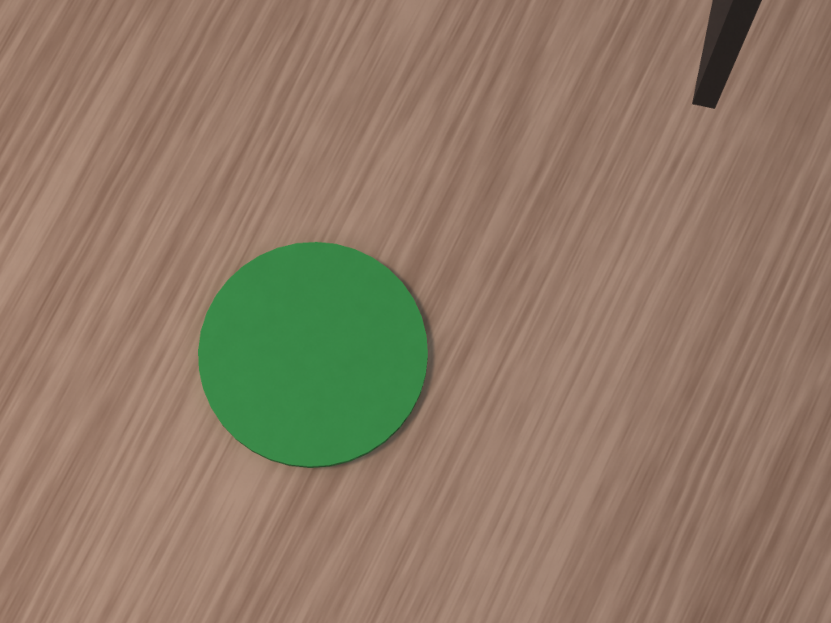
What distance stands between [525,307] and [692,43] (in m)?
0.128

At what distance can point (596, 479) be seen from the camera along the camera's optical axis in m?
0.713

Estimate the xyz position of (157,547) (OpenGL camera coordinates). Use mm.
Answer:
(-97, -88, -708)

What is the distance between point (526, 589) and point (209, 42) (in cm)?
25.0

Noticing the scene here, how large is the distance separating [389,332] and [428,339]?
1.5 centimetres

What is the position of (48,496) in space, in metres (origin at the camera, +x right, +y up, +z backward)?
(-0.138, -0.070, -0.712)

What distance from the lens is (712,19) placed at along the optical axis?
0.637 m

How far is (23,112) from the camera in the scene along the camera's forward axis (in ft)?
2.456

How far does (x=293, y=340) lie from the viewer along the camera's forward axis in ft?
2.368

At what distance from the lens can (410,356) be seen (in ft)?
2.362

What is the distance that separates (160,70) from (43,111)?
49 millimetres

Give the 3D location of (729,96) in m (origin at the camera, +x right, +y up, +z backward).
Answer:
(0.124, 0.085, -0.748)

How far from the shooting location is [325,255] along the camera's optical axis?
73.0cm

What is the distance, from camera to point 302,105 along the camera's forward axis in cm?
74.8

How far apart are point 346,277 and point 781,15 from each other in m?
0.204

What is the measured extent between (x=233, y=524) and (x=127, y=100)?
175 mm

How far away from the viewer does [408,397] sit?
716 mm

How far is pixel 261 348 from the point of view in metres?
0.721
